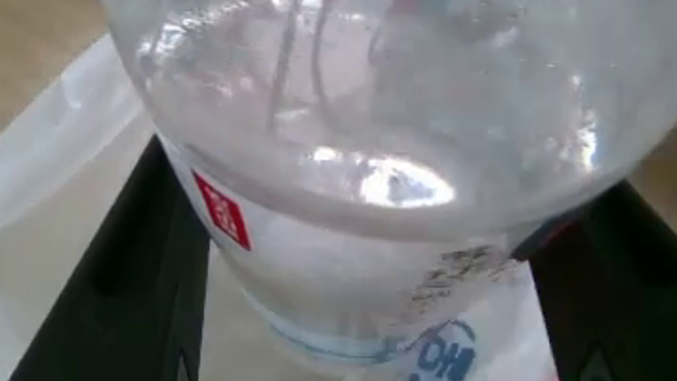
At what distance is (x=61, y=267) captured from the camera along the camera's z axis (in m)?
0.30

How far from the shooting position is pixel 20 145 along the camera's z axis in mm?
273

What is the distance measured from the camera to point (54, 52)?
426 mm

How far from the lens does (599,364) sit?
0.286 feet

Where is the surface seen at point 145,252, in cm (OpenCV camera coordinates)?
(-2.8, 0.9, 8.8)

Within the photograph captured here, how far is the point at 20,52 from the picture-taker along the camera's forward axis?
433 millimetres

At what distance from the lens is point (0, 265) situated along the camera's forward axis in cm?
27.1

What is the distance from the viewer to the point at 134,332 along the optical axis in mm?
78

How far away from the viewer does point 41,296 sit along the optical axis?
11.38 inches

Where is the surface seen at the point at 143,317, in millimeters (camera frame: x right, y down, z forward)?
(-25, 16, 80)

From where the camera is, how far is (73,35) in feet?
1.41
